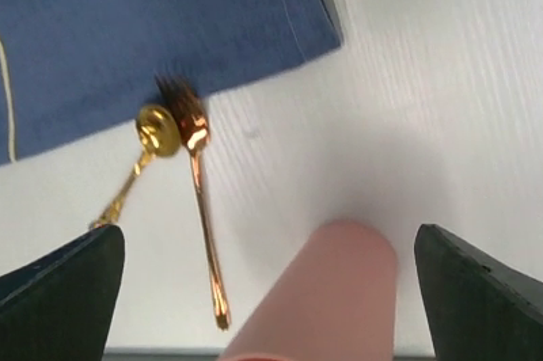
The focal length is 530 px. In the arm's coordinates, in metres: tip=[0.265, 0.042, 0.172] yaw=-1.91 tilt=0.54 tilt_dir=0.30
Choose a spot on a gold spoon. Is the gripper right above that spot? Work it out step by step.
Gold spoon: at (155, 124)
Where the gripper would land: (371, 73)
Gap right in the picture ≈ -0.128 m
Gap up in the picture ≈ -0.042 m
Picture right, in the arm's axes = (cos(yaw), sin(yaw)) = (cos(-1.91), sin(-1.91)) = (-0.333, -0.943)
Picture up, in the arm's axes = (-sin(yaw), cos(yaw)) = (0.943, -0.333)
Move = gap right · picture right + gap up · picture up = -0.128 · (-0.333, -0.943) + (-0.042) · (0.943, -0.333) = (0.003, 0.135) m
Target = tip + move = (0.265, 0.042) + (0.003, 0.135) = (0.268, 0.177) m
Distance to move = √(0.003² + 0.135²) = 0.135 m
Lined up (within 0.02 m)? 0.135 ≥ 0.02, so no
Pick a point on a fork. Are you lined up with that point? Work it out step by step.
Fork: at (189, 111)
Where the gripper would land: (371, 73)
Gap right in the picture ≈ -0.109 m
Gap up in the picture ≈ -0.035 m
Picture right, in the arm's axes = (cos(yaw), sin(yaw)) = (cos(-1.91), sin(-1.91)) = (-0.333, -0.943)
Picture up, in the arm's axes = (-sin(yaw), cos(yaw)) = (0.943, -0.333)
Move = gap right · picture right + gap up · picture up = -0.109 · (-0.333, -0.943) + (-0.035) · (0.943, -0.333) = (0.003, 0.114) m
Target = tip + move = (0.265, 0.042) + (0.003, 0.114) = (0.268, 0.156) m
Distance to move = √(0.003² + 0.114²) = 0.114 m
Lined up (within 0.02 m)? 0.114 ≥ 0.02, so no
